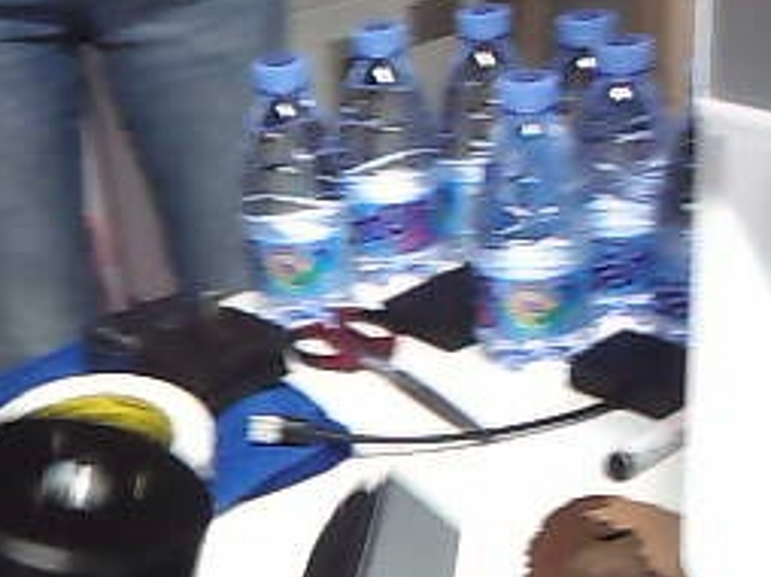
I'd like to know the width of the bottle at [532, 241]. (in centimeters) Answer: Close to 5.9 centimeters.
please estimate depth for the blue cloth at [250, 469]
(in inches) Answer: About 27.5 inches from the camera.
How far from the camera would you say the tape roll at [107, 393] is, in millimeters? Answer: The camera is 719 millimeters from the tape roll at [107, 393].
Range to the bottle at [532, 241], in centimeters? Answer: Maybe 76.4 centimeters.
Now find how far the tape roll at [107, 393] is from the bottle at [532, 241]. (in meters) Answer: 0.247 meters
